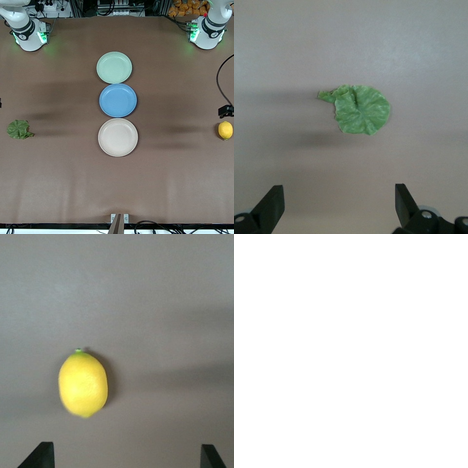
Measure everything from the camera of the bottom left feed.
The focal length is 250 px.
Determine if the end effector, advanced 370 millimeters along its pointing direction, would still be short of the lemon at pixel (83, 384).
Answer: nope
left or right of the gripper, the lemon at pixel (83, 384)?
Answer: left
